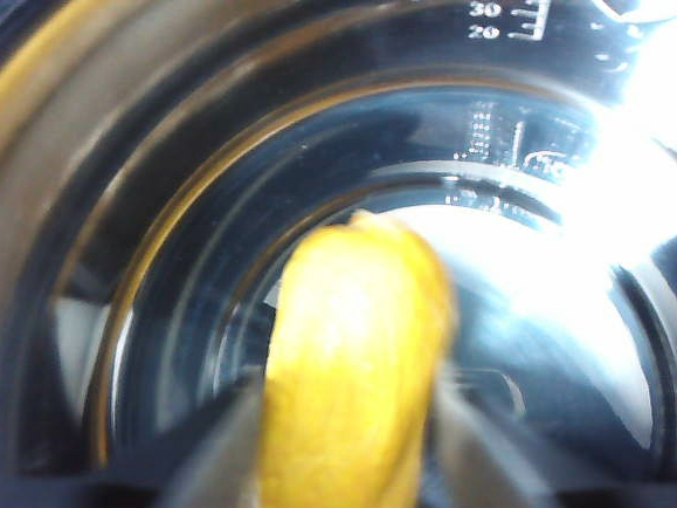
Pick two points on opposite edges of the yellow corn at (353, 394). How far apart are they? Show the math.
Actual span ≈ 3.8 cm
Edges: (265, 379), (428, 408)
Span in pixels = √((428 − 265)² + (408 − 379)²) = 166 px
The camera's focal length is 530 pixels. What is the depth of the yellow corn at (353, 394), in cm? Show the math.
Depth = focal length × actual span ÷ span in pixels = 530 × 3.8 ÷ 166 = 12.1 cm
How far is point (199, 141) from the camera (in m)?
0.15
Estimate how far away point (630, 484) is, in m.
0.08
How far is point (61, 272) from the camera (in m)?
0.14
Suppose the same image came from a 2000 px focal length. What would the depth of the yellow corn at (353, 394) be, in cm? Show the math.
Depth = focal length × actual span ÷ span in pixels = 2000 × 3.8 ÷ 166 = 45.8 cm
